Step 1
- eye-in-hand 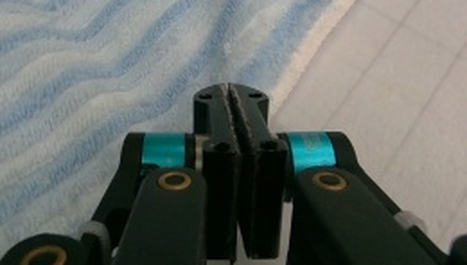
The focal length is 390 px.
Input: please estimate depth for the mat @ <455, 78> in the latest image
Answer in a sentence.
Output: Its depth is about 128 mm.
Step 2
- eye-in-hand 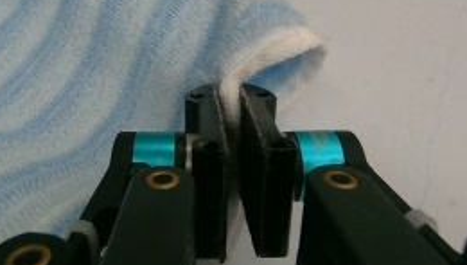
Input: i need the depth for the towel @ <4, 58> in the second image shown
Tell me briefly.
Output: Close to 139 mm.
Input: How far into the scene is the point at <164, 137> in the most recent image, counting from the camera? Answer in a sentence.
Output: That's 85 mm.
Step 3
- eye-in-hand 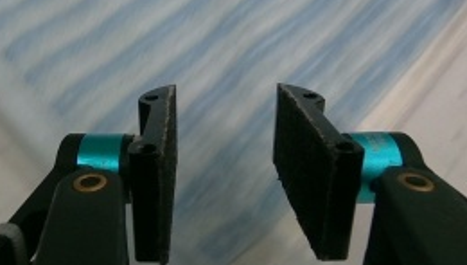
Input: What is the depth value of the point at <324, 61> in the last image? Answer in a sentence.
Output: The point at <324, 61> in the last image sits about 160 mm away.
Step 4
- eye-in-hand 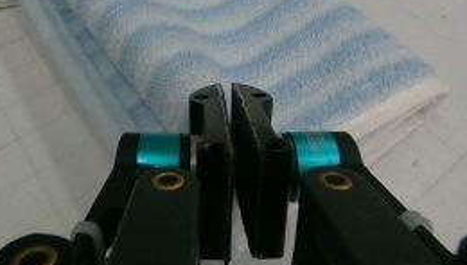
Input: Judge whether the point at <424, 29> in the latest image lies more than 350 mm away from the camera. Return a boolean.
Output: false
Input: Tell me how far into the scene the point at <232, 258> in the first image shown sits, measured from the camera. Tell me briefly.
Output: 83 mm from the camera.
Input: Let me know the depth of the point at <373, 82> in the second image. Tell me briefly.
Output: About 149 mm from the camera.
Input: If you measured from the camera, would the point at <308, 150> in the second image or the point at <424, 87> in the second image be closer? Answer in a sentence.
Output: The point at <308, 150> in the second image is nearer the lens.
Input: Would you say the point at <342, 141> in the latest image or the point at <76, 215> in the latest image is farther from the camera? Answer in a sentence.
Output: It's the point at <76, 215> in the latest image.
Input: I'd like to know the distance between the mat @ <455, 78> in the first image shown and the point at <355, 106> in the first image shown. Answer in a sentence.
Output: I get 34 mm.
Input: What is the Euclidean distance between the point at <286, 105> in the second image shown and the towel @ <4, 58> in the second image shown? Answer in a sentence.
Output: It's about 107 mm.
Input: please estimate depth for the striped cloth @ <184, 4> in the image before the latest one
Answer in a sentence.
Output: The camera is 169 mm from the striped cloth @ <184, 4> in the image before the latest one.
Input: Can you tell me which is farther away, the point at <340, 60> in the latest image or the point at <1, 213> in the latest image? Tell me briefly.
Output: the point at <340, 60> in the latest image
